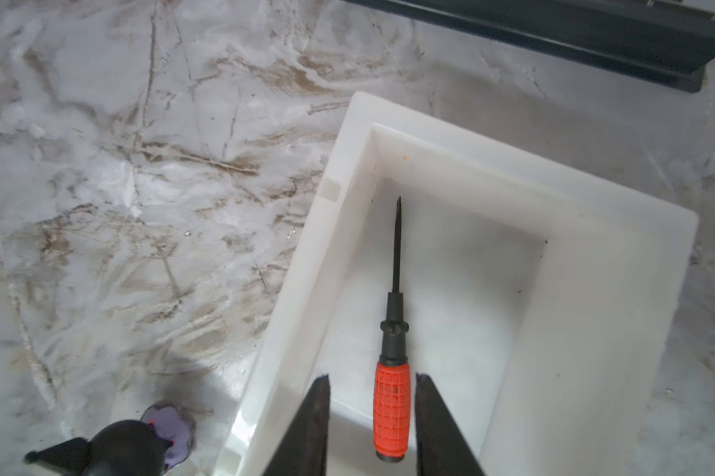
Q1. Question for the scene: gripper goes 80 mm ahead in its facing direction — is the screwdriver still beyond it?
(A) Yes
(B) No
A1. (B)

